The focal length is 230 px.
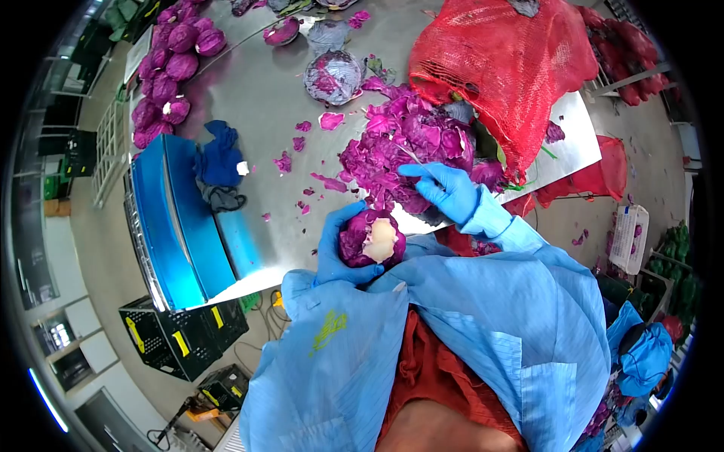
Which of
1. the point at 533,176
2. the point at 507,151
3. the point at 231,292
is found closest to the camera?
the point at 507,151

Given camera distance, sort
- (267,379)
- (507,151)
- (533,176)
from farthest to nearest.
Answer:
(533,176) → (507,151) → (267,379)

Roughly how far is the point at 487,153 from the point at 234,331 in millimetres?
1346

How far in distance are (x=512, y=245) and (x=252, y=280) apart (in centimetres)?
64.4

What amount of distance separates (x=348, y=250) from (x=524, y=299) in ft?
0.778

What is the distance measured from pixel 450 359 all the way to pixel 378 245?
0.177 m

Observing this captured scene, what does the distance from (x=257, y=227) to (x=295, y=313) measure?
13.25 inches

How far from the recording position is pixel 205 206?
0.578 metres

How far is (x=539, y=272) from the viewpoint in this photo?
0.195 meters

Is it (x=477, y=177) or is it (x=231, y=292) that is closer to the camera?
(x=477, y=177)

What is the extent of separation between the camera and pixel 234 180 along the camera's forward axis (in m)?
0.582

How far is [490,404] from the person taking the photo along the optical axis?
0.392 feet

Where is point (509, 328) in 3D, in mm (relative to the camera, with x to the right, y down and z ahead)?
(155, 101, 177)

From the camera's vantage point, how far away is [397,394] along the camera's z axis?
155mm

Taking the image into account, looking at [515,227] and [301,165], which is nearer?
[515,227]

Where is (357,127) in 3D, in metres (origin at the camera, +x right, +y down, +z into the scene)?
(0.009, -0.247, 0.535)

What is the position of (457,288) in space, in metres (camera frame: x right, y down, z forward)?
(0.116, 0.068, 0.235)

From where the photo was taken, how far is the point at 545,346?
0.139 m

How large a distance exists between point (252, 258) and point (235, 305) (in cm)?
72.8

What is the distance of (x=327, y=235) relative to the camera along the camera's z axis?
33.3cm

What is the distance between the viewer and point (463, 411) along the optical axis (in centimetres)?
12.2

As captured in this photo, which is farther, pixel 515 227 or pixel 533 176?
pixel 533 176

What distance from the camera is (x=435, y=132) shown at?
1.451 ft
